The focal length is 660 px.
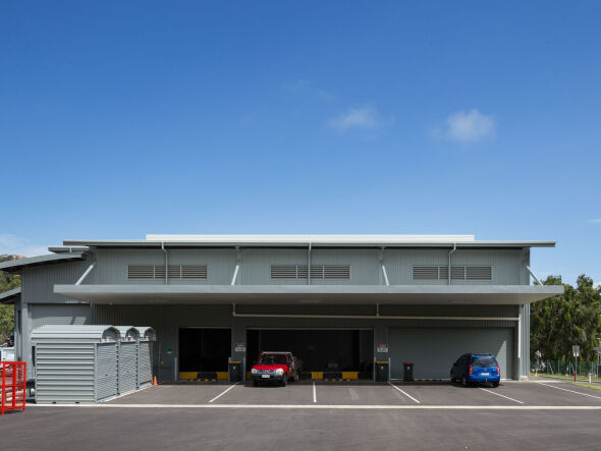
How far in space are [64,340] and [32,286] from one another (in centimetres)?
1155

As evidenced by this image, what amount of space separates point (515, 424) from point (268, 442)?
723cm

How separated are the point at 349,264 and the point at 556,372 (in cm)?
2487

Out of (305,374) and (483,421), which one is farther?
(305,374)

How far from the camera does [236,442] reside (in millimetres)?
14432

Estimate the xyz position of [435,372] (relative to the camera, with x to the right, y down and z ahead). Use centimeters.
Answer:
(674, 734, 3330)

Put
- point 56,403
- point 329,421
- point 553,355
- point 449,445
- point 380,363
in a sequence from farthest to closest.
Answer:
1. point 553,355
2. point 380,363
3. point 56,403
4. point 329,421
5. point 449,445

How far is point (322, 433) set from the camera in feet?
51.6

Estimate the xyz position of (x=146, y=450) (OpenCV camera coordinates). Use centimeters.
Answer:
(-312, 455, 1336)

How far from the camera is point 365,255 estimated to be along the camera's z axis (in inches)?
1296

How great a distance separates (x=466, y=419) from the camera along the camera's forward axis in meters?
18.4

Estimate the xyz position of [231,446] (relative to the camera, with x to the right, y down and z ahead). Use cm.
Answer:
(-145, 465, 1394)

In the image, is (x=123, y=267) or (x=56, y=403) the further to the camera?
(x=123, y=267)

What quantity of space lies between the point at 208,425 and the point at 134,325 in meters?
16.6

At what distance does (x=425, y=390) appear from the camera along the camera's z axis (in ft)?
90.0

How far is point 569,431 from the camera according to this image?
16.6 meters

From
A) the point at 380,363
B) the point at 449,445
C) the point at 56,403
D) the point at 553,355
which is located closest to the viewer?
the point at 449,445

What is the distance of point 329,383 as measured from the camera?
99.6ft

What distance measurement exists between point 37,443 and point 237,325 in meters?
18.6

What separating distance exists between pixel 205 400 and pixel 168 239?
15345mm

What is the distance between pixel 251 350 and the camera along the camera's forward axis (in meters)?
40.4

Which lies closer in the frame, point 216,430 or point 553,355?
point 216,430

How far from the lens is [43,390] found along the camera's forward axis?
71.5 feet
